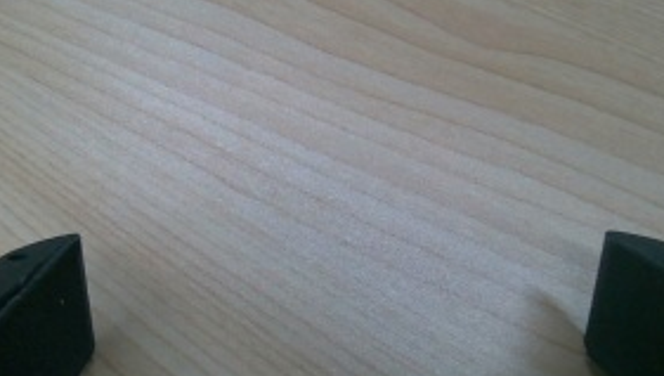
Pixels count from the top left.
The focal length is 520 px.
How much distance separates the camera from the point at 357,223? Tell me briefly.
Approximately 10.9 centimetres.
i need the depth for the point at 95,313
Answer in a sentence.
Its depth is about 9.6 centimetres.
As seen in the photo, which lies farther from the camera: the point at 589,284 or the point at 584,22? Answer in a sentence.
My answer is the point at 584,22.
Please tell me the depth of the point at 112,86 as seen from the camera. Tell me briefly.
Approximately 12.3 centimetres.
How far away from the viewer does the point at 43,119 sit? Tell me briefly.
11.7 centimetres, roughly.
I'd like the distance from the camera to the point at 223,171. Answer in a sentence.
I'd say 11.4 centimetres.
